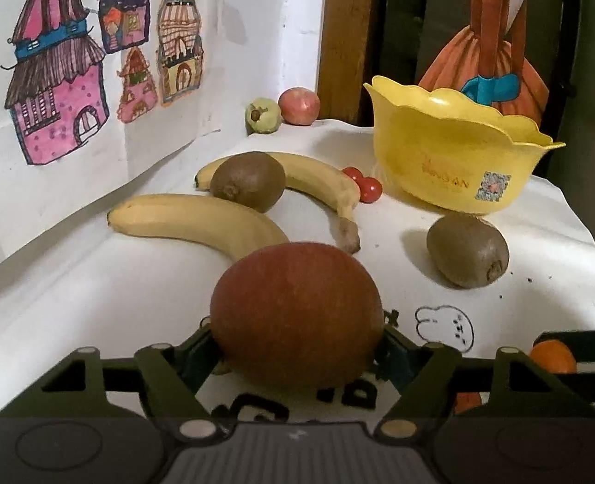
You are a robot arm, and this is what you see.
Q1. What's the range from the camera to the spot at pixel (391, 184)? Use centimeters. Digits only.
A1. 35.9

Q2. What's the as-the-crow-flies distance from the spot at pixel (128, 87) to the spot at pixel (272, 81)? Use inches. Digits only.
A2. 14.0

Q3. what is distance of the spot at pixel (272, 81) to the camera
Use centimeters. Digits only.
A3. 52.3

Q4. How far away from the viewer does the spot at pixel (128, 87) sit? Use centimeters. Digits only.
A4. 21.3

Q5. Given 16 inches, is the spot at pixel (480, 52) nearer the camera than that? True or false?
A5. false

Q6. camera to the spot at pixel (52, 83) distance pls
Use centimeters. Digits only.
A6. 15.0

